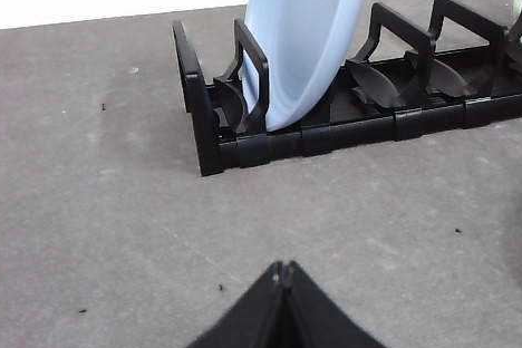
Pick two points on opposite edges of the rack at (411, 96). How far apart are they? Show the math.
Real span: about 10.9 cm
Opposite edges: (394, 10), (417, 136)
Span in the image = sqrt((417 - 394)^2 + (136 - 10)^2) = 128 px
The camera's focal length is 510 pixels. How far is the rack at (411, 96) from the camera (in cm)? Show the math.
Depth = focal length * real span / span in the image = 510 * 10.9 / 128 = 43.4 cm
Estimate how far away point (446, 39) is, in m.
0.582
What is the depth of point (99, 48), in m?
0.585
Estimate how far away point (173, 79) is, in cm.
51.1
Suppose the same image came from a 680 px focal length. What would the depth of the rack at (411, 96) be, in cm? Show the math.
Depth = focal length * real span / span in the image = 680 * 10.9 / 128 = 57.9 cm
